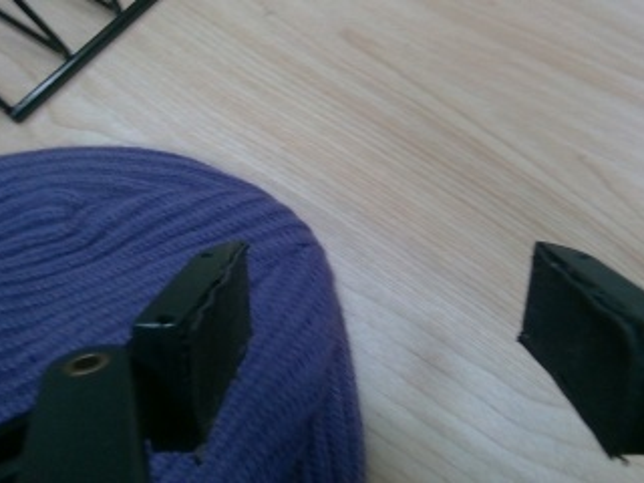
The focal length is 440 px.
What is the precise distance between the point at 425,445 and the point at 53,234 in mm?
146

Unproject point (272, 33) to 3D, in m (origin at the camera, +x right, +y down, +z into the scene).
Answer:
(-0.022, -0.093, 0.197)

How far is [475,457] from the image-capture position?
139 mm

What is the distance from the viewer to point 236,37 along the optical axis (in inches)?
7.73

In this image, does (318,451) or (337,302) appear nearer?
(318,451)

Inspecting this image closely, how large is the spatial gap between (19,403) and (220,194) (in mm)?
87

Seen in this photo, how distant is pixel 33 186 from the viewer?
0.543ft

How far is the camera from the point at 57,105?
0.612ft

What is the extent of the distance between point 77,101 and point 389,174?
0.435 ft

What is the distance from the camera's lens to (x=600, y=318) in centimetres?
6.9

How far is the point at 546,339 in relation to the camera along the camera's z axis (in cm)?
8.7

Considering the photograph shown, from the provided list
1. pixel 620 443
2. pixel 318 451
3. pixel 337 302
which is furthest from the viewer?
pixel 337 302

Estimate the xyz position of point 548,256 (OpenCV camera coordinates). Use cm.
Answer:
(4.6, 0.3, 8.6)

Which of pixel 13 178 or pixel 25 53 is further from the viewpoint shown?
pixel 25 53

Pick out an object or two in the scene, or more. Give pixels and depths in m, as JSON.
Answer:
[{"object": "purple ribbed knit beanie", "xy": [75, 250], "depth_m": 0.156}]

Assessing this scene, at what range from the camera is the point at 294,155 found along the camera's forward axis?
17.6cm

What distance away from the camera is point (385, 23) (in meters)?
0.198

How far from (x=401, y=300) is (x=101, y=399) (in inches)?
4.47
